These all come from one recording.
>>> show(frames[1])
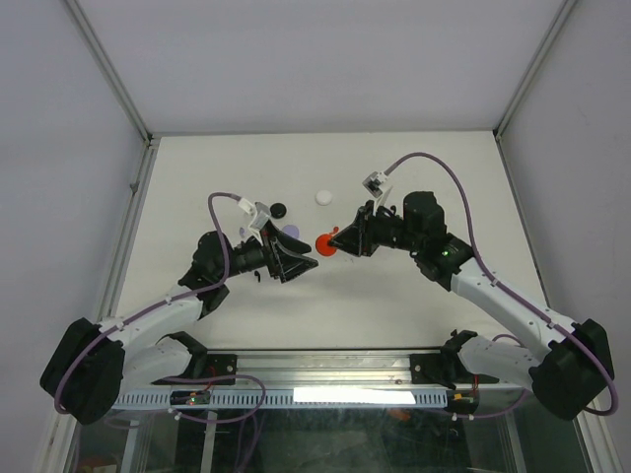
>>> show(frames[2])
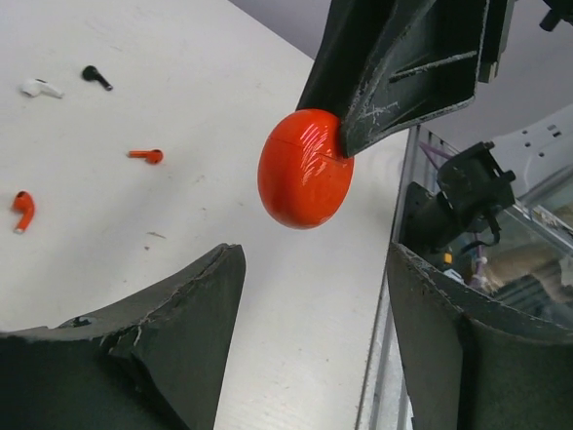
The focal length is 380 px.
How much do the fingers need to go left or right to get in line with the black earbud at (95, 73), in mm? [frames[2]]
left 238 millimetres
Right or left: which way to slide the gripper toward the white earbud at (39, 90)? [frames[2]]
left
